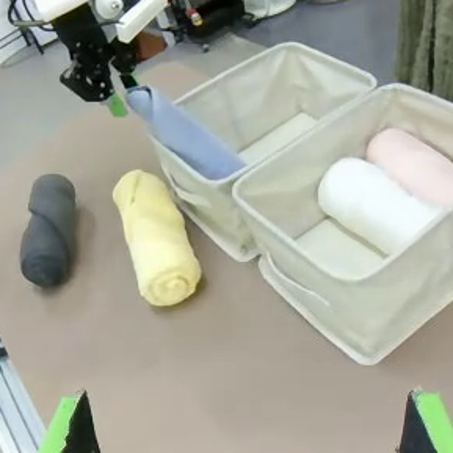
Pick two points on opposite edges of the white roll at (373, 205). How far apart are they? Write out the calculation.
Physical size: about 8.0 cm
Opposite edges: (355, 232), (391, 180)
Size in the image = sqrt((391 - 355)^2 + (232 - 180)^2) = 63 px
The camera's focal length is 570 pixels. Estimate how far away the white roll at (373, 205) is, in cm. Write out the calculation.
Distance = focal length * physical size / size in the image = 570 * 8.0 / 63 = 72.4 cm
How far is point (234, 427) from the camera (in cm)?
60.1
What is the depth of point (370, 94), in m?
0.701
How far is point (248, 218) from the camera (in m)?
0.625
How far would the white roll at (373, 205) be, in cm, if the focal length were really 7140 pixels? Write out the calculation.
Distance = focal length * physical size / size in the image = 7140 * 8.0 / 63 = 906.7 cm
